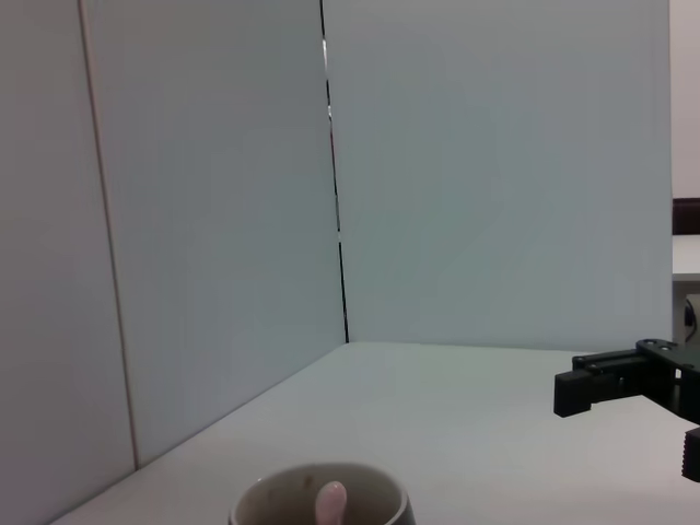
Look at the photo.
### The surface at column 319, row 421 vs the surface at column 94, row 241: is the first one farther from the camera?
yes

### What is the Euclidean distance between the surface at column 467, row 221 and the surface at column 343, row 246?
167 millimeters

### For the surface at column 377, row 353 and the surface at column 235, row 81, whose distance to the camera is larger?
the surface at column 377, row 353

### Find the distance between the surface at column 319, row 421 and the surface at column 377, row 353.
221 millimeters

